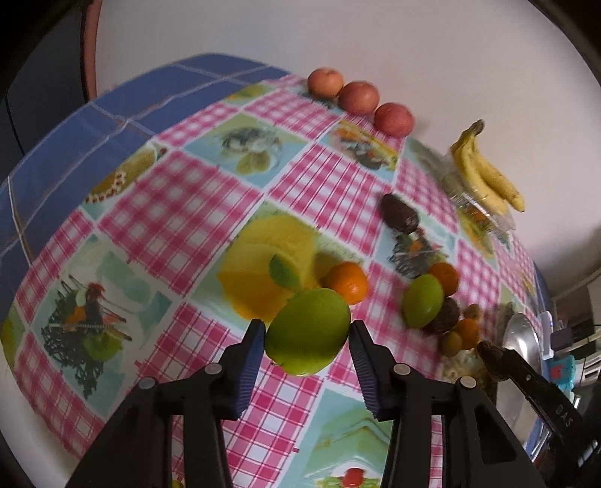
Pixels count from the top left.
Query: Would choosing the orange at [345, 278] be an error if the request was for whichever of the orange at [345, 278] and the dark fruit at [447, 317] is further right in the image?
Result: Yes
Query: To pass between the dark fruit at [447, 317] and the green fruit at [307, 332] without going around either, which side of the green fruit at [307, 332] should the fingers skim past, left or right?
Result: Right
